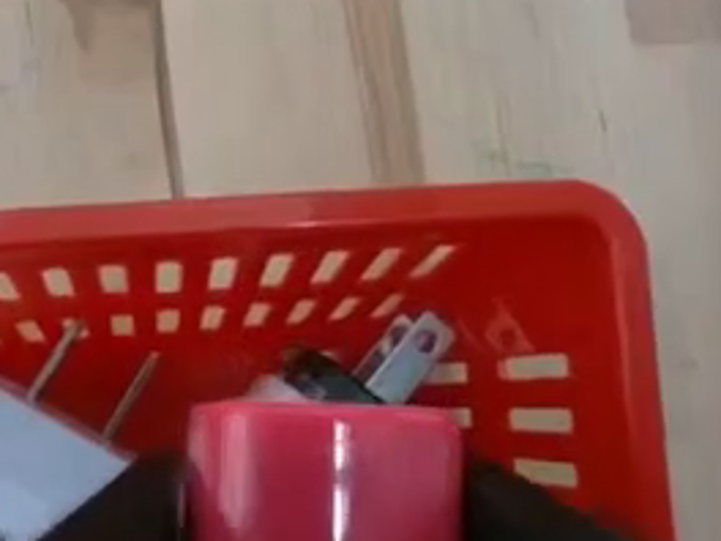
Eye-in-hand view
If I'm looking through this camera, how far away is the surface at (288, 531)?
3.3 in
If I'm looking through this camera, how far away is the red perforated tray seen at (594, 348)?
4.3 in
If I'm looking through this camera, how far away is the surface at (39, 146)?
5.8 in
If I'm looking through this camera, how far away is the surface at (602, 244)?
4.1 in
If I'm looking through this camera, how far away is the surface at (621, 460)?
4.2 in
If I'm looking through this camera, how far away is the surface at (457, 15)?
6.7 in
